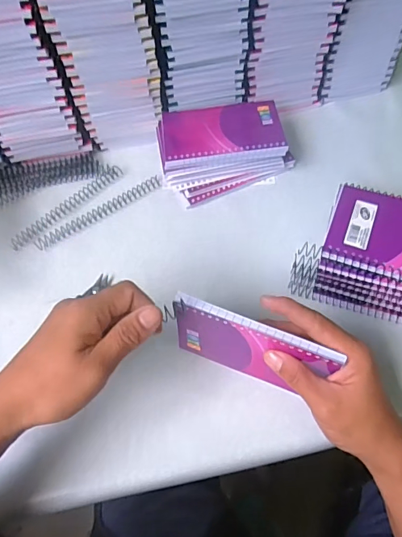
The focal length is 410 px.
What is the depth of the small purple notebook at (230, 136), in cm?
45.4
